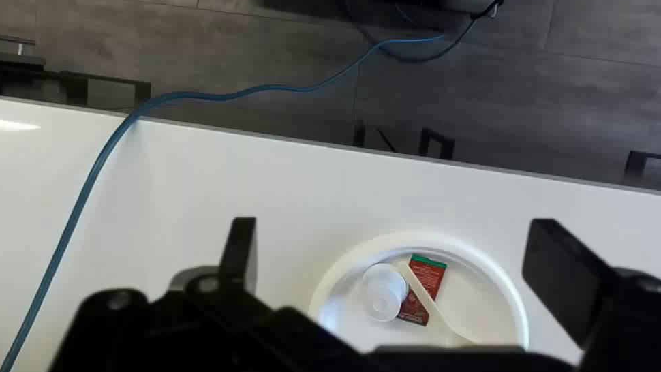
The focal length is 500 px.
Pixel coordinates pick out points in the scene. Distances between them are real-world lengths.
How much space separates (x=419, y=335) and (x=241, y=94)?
926mm

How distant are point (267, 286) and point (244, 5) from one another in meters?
0.96

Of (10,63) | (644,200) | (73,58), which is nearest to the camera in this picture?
(644,200)

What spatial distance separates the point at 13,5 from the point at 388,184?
4.300 ft

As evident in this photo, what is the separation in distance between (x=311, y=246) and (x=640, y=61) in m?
1.16

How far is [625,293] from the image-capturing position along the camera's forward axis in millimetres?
117

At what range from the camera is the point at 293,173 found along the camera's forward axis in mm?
520

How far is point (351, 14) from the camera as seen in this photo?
4.221 ft

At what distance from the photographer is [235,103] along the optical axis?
1335mm

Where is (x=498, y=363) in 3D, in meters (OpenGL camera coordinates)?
(0.031, -0.033, -0.095)

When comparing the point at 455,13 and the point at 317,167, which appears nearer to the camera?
the point at 317,167

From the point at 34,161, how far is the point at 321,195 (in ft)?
1.03

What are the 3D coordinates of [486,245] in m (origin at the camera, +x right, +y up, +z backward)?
(0.159, -0.061, -0.527)

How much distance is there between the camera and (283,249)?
21.04 inches

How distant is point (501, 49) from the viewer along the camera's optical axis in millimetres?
1300

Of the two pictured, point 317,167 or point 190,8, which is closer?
point 317,167

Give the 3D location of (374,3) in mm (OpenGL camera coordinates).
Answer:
(110, 465, -1282)

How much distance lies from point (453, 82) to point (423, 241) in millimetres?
895

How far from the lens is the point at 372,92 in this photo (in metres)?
1.33

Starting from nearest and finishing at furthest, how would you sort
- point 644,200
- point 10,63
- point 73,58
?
point 644,200
point 10,63
point 73,58

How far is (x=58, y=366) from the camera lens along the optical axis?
8.6 centimetres

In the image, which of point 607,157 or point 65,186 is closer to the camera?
point 65,186

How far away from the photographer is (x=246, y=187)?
52.4cm
